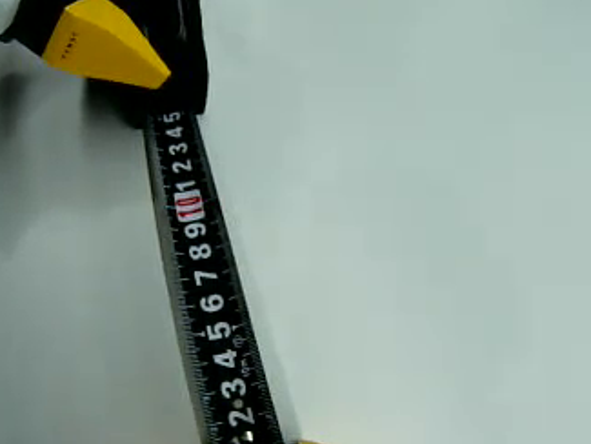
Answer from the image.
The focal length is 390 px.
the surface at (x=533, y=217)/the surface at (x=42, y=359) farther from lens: The surface at (x=533, y=217)
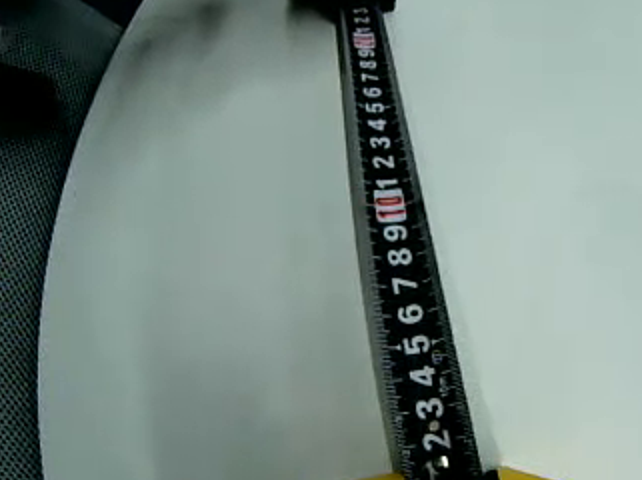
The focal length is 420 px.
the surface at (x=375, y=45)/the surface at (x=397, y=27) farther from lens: The surface at (x=397, y=27)
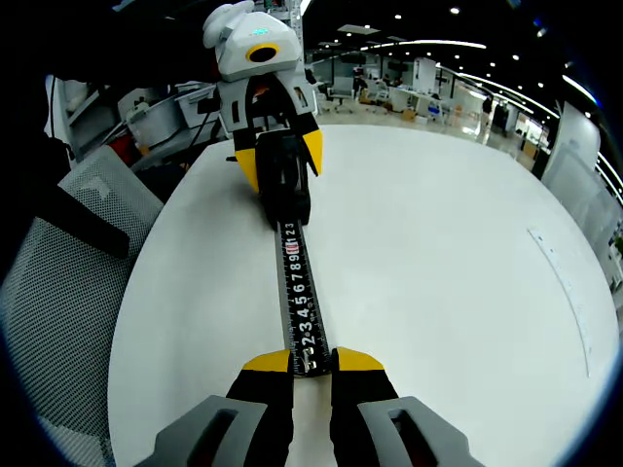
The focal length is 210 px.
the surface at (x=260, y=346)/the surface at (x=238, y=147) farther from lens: The surface at (x=238, y=147)
